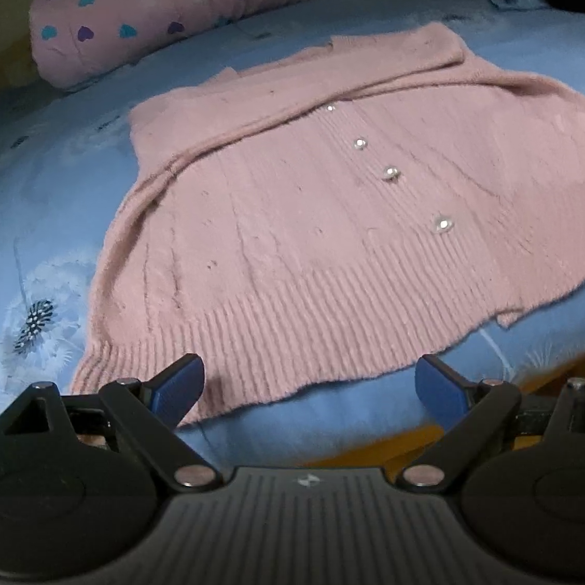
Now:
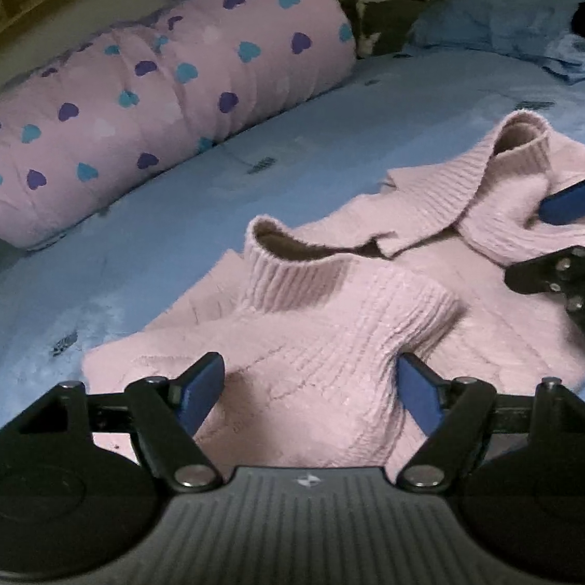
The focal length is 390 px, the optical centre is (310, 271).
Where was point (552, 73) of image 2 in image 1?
[491, 3]
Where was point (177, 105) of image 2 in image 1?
out of view
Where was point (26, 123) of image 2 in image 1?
out of view
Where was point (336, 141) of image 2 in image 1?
[315, 25]
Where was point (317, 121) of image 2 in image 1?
[308, 13]
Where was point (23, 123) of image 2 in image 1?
out of view
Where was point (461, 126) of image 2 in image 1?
[397, 23]
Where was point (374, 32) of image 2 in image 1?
out of view
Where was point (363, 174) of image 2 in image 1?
[322, 41]
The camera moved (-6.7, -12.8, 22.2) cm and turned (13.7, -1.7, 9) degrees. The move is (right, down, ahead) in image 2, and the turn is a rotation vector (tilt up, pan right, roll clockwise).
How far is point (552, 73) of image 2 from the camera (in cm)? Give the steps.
Same point in image 1: (491, 3)
Lens distortion: too large to triangulate
Depth ≈ 44.7 cm
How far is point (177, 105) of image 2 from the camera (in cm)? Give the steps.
Same point in image 1: out of view, so can't triangulate
Depth ≈ 63.5 cm
